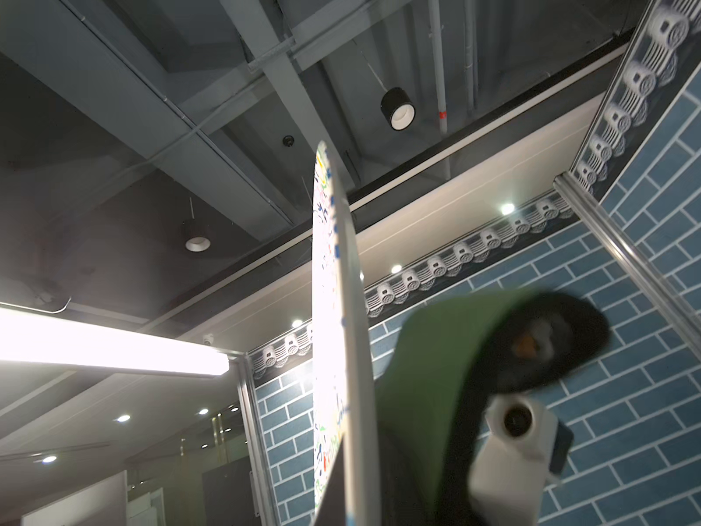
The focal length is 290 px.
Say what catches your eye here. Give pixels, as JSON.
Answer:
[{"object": "cloth", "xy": [427, 386]}, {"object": "plate", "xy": [348, 319]}]

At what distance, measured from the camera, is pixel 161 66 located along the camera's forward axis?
1677mm

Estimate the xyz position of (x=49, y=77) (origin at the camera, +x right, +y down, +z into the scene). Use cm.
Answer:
(-130.4, -74.9, 135.6)

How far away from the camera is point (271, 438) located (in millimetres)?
779

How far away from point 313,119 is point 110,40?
96.2 centimetres

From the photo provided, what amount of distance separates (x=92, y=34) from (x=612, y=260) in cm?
199.4

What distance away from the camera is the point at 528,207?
0.72m

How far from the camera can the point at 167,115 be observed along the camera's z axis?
63.48 inches

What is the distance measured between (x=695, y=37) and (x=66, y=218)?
9.076 feet

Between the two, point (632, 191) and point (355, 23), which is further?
point (355, 23)

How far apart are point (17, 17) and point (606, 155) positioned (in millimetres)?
2005

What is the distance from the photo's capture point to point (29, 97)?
1.54 meters

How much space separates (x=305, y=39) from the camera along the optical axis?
1558mm

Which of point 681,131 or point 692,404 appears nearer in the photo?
point 681,131

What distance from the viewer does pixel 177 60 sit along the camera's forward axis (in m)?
1.74

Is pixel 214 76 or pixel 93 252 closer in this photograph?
pixel 214 76

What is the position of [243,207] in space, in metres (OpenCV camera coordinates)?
(-0.790, -0.377, 2.244)

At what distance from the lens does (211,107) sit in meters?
1.68
